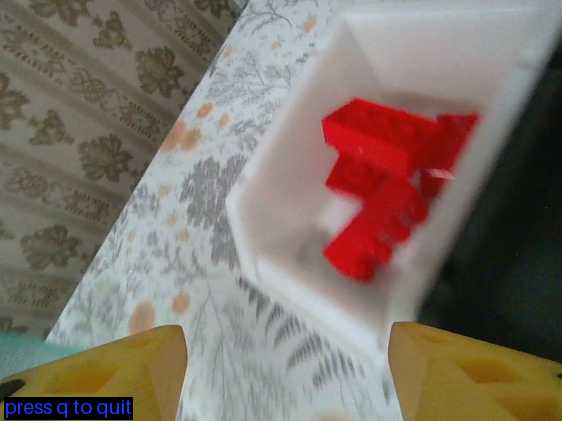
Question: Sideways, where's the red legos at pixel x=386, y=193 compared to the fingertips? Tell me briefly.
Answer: 5.9 cm to the right, approximately.

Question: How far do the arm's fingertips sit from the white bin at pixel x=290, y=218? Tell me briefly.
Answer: roughly 14.0 cm

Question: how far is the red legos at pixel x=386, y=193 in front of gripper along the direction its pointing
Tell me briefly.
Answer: 11.2 cm more.

